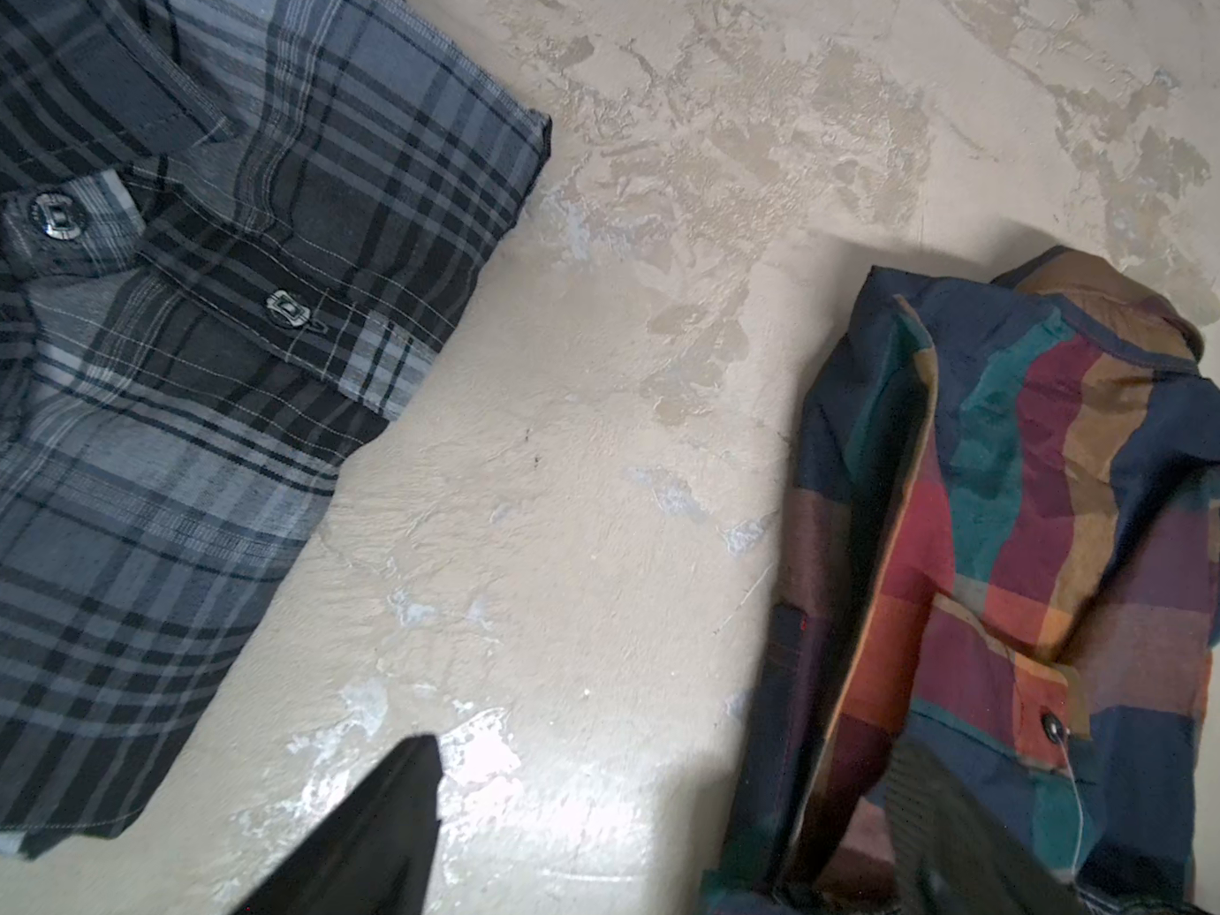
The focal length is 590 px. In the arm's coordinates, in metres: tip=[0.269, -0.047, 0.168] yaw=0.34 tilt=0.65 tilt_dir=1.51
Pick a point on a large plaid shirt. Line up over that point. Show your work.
Large plaid shirt: pixel (192, 180)
Spot straight below the gripper: (547, 617)
Error right in the image ≈ -0.117 m
Error up in the image ≈ 0.136 m
Image right, in the arm's axes = (cos(yaw), sin(yaw)) = (cos(0.34), sin(0.34)) = (0.943, 0.333)
Image up, in the arm's axes = (-sin(yaw), cos(yaw)) = (-0.333, 0.943)
Move = error right × image right + error up × image up = -0.117 × (0.943, 0.333) + 0.136 × (-0.333, 0.943) = (-0.156, 0.089) m
New position = tip + move = (0.269, -0.047) + (-0.156, 0.089) = (0.113, 0.042) m
Distance to move = √((-0.156)² + 0.089²) = 0.180 m
Lined up before the move (within 0.02 m)? 0.180 ≥ 0.02, so no
